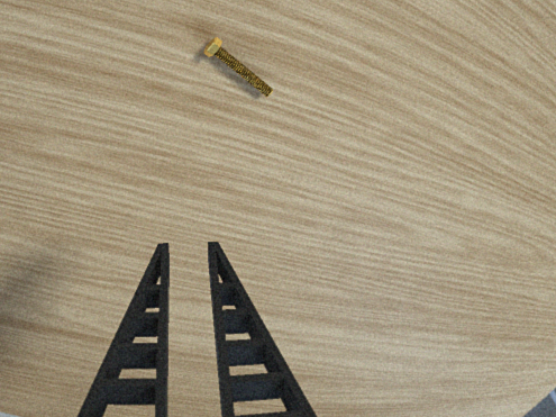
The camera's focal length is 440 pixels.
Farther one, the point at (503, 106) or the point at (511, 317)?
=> the point at (511, 317)
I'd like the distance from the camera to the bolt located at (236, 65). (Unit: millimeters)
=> 178mm
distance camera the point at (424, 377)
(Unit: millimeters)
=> 382mm
